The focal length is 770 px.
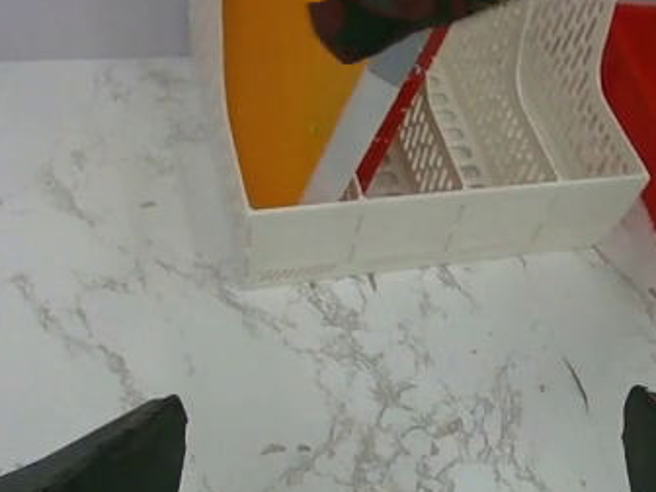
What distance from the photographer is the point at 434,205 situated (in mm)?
561

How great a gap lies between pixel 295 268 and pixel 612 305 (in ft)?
0.888

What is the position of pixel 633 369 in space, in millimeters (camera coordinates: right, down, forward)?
(247, 100, 593)

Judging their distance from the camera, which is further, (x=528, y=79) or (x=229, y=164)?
(x=528, y=79)

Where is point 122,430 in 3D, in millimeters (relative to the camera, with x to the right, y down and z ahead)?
(-33, 30, 125)

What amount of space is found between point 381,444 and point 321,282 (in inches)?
5.55

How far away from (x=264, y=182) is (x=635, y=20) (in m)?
0.442

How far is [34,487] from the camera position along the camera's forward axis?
10.0 cm

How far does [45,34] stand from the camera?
0.691 metres

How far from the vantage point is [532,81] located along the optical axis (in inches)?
30.03

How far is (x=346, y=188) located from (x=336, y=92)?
78mm

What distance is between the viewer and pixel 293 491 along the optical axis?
50.1cm

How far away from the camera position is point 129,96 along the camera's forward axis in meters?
0.697

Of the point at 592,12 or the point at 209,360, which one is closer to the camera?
the point at 209,360

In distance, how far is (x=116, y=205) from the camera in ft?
2.046

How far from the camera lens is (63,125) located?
66.6 centimetres

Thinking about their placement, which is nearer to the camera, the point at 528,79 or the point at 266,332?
the point at 266,332

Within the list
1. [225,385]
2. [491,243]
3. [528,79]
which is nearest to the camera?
[225,385]

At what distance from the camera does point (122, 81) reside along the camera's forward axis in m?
0.707

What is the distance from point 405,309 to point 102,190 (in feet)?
0.842

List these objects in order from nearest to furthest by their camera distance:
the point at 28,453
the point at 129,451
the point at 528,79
the point at 129,451 → the point at 28,453 → the point at 528,79

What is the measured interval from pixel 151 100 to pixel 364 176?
0.207m

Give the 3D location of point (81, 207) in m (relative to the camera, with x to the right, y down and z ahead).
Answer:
(-0.189, -0.028, 0.618)
